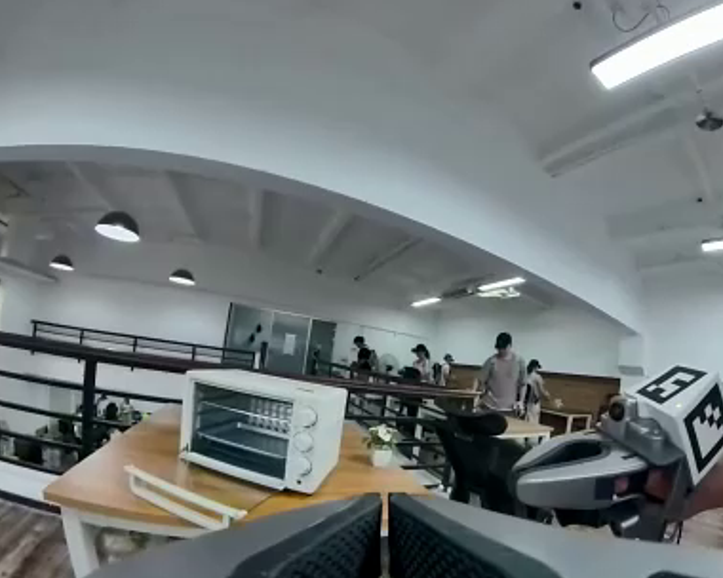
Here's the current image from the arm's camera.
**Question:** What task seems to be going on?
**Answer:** Grippers seem to be about to handle the toaster oven on the table, whose door looks open.

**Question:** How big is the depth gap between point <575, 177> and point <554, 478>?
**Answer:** Approximately 2.58 m.

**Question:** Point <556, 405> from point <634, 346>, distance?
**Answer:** Just about 1.58 m.

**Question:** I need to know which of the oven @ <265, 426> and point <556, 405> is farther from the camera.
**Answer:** Point <556, 405> is further.

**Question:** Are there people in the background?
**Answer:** Yes, several people are in the background.

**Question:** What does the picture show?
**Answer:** A white toaster oven and a small potted plant sit on a wooden table beside a dark railing, with a gripper in front and several people in the large white room behind.

